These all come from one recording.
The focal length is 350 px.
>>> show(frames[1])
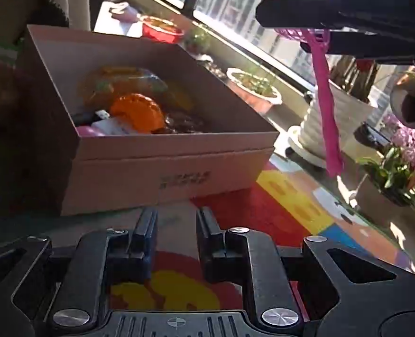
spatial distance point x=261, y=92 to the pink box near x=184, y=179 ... 179.4 cm
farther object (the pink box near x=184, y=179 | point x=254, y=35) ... point x=254, y=35
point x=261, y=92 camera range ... 198.3 cm
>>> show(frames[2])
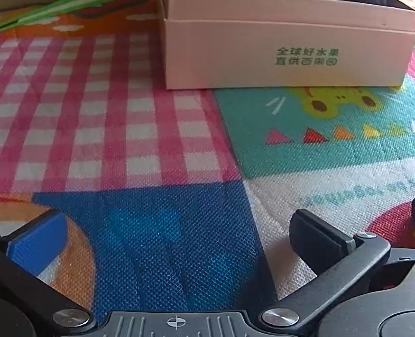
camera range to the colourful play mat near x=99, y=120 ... 20.8 cm
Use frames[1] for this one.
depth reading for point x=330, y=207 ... 44.8 cm
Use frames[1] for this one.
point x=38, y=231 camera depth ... 20.9 cm
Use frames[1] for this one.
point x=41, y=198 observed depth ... 23.1 cm
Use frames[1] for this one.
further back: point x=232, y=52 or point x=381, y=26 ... point x=232, y=52
